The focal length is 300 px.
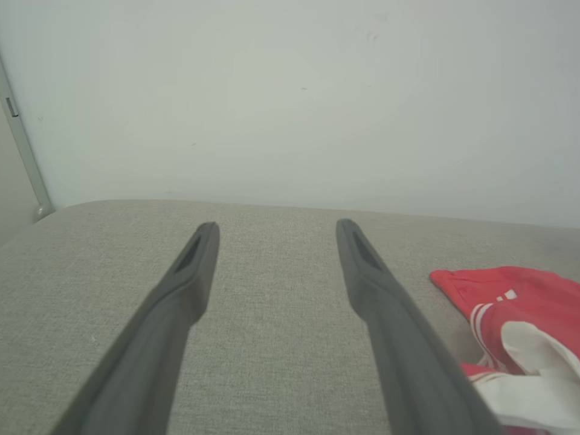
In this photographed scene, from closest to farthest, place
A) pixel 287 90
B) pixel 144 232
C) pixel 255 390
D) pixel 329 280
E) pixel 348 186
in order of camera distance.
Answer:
pixel 255 390 → pixel 329 280 → pixel 144 232 → pixel 287 90 → pixel 348 186

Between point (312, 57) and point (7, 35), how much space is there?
0.540 meters

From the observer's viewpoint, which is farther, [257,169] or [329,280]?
[257,169]

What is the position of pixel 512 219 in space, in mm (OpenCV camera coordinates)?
(499, 5, 655)

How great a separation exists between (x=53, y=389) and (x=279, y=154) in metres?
0.479

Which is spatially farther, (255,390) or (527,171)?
(527,171)

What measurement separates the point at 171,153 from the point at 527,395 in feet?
2.020

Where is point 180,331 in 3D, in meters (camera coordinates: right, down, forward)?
(-0.026, 0.028, 0.073)

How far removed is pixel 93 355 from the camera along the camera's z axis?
0.228 metres

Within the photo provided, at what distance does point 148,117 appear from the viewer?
0.560 metres

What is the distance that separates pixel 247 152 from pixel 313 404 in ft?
1.551

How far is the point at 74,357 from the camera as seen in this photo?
0.225m

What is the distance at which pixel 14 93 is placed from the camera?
1.765 ft

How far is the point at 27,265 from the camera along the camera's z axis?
31.8 centimetres

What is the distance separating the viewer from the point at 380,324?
70 mm

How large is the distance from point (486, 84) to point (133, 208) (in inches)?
25.09

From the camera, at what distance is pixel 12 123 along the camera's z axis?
1.791 ft

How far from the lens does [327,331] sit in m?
0.256

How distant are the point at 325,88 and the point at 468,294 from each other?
0.406 m

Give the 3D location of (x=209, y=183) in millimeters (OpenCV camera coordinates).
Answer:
(-169, -72, 625)

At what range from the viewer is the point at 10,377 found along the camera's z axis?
0.209m

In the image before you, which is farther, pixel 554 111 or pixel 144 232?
pixel 554 111

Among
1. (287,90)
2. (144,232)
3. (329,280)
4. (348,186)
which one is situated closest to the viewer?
(329,280)
